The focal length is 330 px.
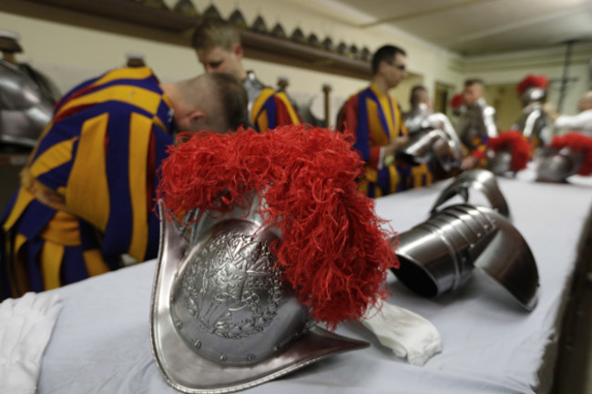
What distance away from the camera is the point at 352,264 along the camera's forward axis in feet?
1.59

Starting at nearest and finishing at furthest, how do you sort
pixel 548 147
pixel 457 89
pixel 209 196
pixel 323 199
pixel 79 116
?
pixel 323 199, pixel 209 196, pixel 79 116, pixel 548 147, pixel 457 89

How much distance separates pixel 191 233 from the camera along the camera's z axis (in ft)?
1.93

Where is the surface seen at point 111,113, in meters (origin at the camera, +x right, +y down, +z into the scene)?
(-0.49, -0.22, 0.86)

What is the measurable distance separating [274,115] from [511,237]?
123cm

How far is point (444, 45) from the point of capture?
233 inches

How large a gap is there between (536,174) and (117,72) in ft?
8.17

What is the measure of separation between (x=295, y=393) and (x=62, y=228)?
815 millimetres

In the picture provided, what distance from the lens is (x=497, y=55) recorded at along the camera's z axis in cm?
682

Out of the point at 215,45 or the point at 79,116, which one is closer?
the point at 79,116

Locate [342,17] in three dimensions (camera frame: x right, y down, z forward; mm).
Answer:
(565, -2160, 3939)

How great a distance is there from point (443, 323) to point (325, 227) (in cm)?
37

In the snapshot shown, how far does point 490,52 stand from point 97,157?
789 cm

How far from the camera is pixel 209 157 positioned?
1.72ft

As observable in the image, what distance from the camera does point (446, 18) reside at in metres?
4.44

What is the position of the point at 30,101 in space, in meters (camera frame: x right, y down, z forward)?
(-1.18, -0.42, 1.45)

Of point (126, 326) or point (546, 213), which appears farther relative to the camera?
point (546, 213)

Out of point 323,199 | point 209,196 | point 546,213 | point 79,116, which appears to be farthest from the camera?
point 546,213

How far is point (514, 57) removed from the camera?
6641 mm

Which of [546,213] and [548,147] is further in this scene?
[548,147]

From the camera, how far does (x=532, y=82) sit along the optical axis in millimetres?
3842

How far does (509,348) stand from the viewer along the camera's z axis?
542mm

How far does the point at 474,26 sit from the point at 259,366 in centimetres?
587
